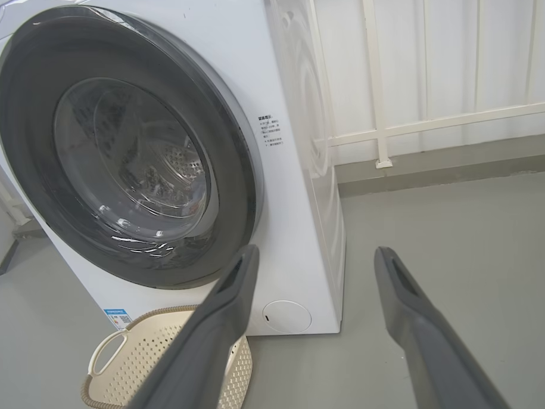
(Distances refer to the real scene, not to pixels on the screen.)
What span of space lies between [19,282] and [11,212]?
1.675 ft

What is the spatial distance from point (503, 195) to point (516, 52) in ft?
1.764

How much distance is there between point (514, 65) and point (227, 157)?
3.915 feet

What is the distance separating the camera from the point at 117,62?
429mm

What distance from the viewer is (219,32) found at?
0.396 meters

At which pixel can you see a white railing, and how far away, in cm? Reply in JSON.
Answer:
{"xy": [462, 118], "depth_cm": 106.2}

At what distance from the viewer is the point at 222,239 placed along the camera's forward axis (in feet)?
1.643

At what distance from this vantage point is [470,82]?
1028 millimetres

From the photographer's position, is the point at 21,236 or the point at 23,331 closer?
the point at 23,331

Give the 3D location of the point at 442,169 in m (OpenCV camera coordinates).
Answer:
(0.678, -0.140, 1.094)

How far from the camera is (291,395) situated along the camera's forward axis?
540 millimetres

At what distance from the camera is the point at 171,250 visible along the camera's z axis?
56.9 cm

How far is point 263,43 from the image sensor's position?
0.387 metres

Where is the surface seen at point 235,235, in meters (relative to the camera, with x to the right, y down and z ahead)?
(-0.058, 0.050, 0.484)

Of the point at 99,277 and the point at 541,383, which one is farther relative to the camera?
the point at 99,277

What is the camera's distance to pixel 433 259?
75.1 cm

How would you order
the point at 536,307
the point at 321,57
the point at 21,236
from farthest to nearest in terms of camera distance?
1. the point at 21,236
2. the point at 321,57
3. the point at 536,307

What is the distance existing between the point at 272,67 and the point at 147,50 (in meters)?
0.162
